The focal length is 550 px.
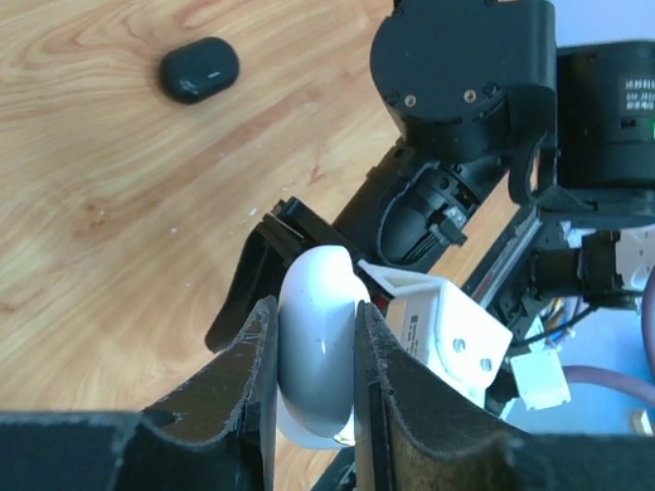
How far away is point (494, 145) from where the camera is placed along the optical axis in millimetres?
236

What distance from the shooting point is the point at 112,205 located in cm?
35.9

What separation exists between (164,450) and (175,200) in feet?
1.197

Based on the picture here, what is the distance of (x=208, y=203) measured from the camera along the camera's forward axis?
0.407 metres

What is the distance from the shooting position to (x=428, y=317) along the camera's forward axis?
0.670 ft

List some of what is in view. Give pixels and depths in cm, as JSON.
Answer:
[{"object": "case", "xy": [319, 336], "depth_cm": 13.4}]

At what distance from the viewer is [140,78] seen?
38.0 cm

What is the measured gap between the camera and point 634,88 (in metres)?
0.241

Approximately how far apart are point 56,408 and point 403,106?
27.2 centimetres

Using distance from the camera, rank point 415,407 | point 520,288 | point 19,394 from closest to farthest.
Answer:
point 415,407
point 19,394
point 520,288

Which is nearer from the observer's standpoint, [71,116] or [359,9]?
[71,116]

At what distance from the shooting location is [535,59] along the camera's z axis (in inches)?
7.58

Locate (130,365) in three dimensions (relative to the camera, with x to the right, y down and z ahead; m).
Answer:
(-0.130, 0.079, 0.357)

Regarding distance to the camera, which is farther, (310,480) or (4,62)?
(310,480)

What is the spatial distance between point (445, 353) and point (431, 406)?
0.121 meters

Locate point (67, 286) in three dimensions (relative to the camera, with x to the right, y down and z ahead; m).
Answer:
(-0.161, 0.025, 0.336)

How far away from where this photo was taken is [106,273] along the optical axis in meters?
0.352

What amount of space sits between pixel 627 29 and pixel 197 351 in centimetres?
73.3
